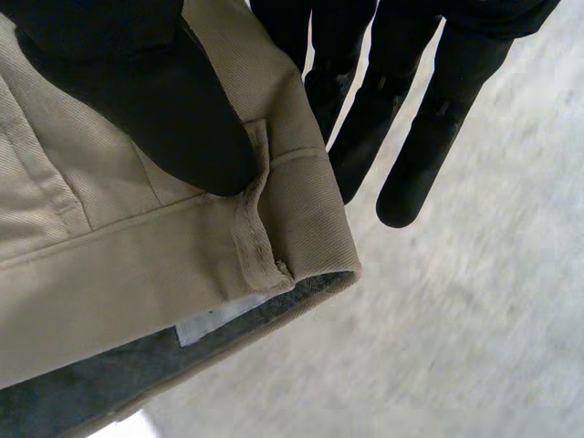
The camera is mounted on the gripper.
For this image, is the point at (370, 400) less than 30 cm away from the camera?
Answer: no
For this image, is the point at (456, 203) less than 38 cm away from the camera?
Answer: no
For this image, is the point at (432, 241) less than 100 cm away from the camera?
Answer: yes
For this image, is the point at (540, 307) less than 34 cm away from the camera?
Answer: no
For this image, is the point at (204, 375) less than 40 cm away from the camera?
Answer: no
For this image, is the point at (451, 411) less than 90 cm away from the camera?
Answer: yes
